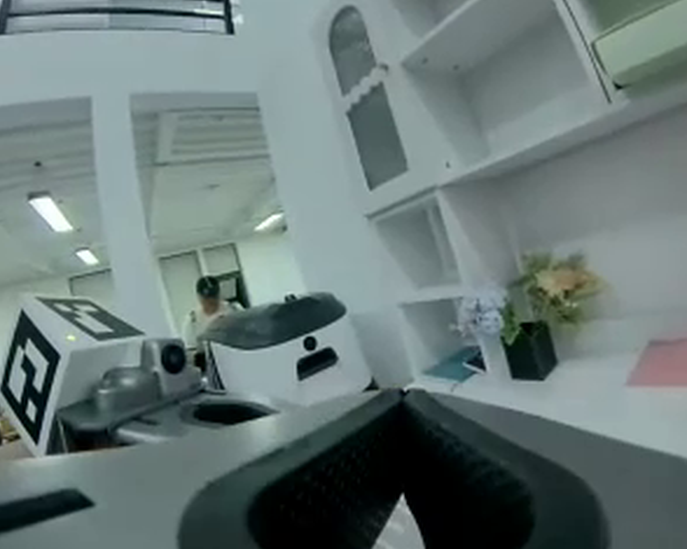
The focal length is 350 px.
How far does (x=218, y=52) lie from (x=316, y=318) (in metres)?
1.777

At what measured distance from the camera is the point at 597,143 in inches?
24.05

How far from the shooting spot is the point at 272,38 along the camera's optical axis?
5.619 ft

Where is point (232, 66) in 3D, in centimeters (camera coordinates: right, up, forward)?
(-73.0, 125.6, 196.4)

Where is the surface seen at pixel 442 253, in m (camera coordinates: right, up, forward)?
(0.307, 0.062, 1.067)

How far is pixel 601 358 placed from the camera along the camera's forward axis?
0.682 meters

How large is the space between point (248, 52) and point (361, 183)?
170.7cm

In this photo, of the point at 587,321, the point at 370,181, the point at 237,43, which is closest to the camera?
the point at 587,321

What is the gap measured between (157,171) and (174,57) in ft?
4.711

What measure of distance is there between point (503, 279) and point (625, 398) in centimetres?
39.8

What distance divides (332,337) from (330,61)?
3.030 ft

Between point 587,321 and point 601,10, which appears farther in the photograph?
point 587,321

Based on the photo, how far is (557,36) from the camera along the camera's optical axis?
0.595 m

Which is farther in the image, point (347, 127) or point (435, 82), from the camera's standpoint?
point (347, 127)

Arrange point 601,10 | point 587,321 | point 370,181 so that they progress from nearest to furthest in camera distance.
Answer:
1. point 601,10
2. point 587,321
3. point 370,181

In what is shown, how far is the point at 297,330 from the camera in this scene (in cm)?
123.5

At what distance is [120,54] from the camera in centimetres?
162.9

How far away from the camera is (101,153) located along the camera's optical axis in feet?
5.234

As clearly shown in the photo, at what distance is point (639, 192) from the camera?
22.35 inches

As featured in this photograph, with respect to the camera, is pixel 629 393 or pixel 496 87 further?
pixel 496 87

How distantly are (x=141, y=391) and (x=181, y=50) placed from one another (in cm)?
229.7

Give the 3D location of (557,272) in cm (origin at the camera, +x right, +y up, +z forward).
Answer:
(48.5, -0.5, 71.6)

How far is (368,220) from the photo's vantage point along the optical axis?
3.243 feet
